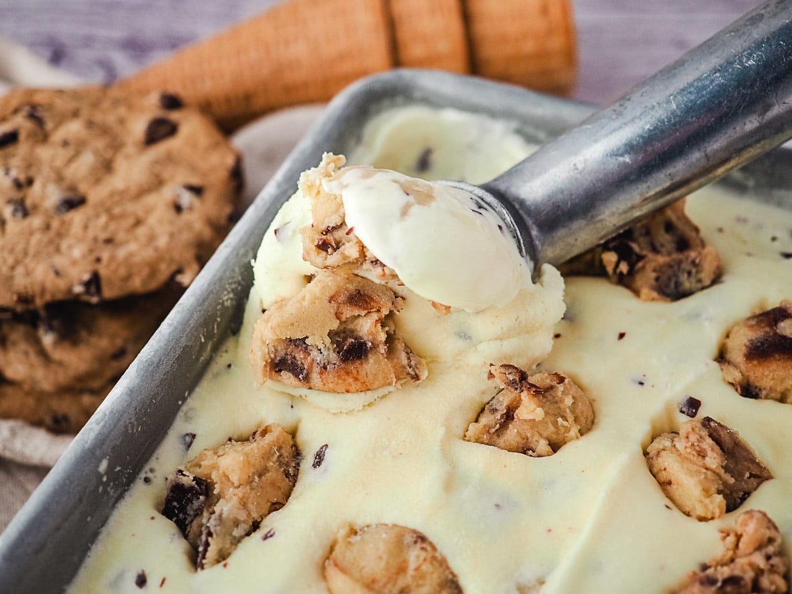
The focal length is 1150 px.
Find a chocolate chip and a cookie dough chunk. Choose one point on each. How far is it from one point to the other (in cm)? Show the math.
Chocolate chip: pixel (185, 499), depth: about 20.9 cm
Cookie dough chunk: pixel (334, 337), depth: about 21.5 cm
Gap across the image: about 4.0 cm
Depth gap = 21.5 - 20.9 = 0.6 cm
Straight-line distance = sqrt(gap across the image^2 + depth gap^2) = sqrt(4.0^2 + 0.6^2) = 4.0 cm
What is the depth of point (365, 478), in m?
0.21
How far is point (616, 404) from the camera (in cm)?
21.8
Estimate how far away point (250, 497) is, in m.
0.21
